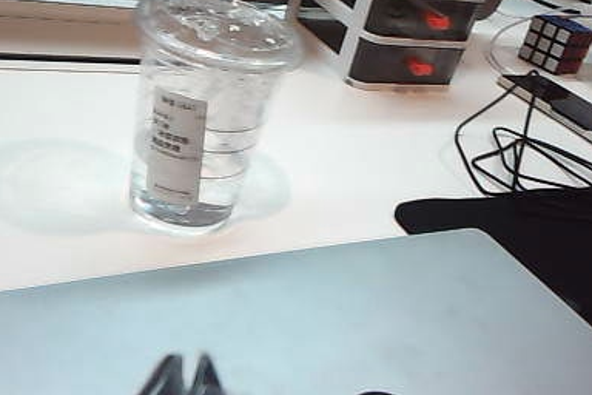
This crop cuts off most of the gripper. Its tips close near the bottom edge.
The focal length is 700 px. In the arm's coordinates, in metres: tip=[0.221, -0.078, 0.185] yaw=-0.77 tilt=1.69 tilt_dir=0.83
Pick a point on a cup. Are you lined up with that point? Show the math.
Cup: at (204, 116)
Where the gripper would land if it went straight down: below the picture
Error right in the picture ≈ -0.006 m
Error up in the picture ≈ 0.262 m
Picture right, in the arm's axes = (cos(yaw), sin(yaw)) = (cos(-0.77), sin(-0.77)) = (0.718, -0.696)
Picture up, in the arm's axes = (-sin(yaw), cos(yaw)) = (0.696, 0.718)
Move = error right × picture right + error up × picture up = -0.006 × (0.718, -0.696) + 0.262 × (0.696, 0.718) = (0.178, 0.192) m
Goal = tip + move = (0.221, -0.078) + (0.178, 0.192) = (0.399, 0.114) m
Length of the move = √(0.178² + 0.192²) = 0.262 m
Lined up (within 0.02 m)? 0.262 ≥ 0.02, so no
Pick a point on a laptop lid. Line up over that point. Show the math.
Laptop lid: at (366, 349)
Where the gripper would land if it went straight down: below the picture
Error right in the picture ≈ 0.089 m
Error up in the picture ≈ 0.188 m
Picture right, in the arm's axes = (cos(yaw), sin(yaw)) = (cos(-0.77), sin(-0.77)) = (0.718, -0.696)
Picture up, in the arm's axes = (-sin(yaw), cos(yaw)) = (0.696, 0.718)
Move = error right × picture right + error up × picture up = 0.089 × (0.718, -0.696) + 0.188 × (0.696, 0.718) = (0.195, 0.073) m
Goal = tip + move = (0.221, -0.078) + (0.195, 0.073) = (0.416, -0.005) m
Length of the move = √(0.195² + 0.073²) = 0.208 m
Lined up before the move (within 0.02 m)? 0.208 ≥ 0.02, so no
